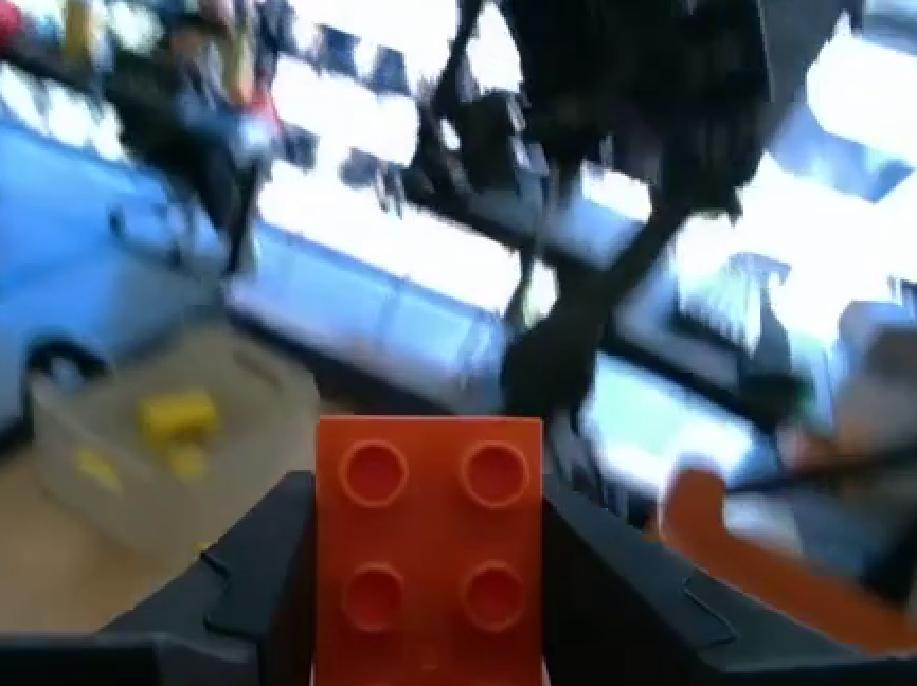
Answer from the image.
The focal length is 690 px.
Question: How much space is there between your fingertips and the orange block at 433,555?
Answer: 2.0 cm.

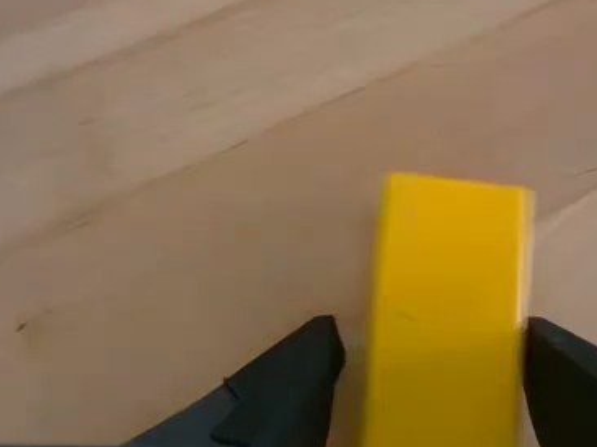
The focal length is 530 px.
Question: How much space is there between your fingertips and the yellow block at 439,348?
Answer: 1.5 cm.

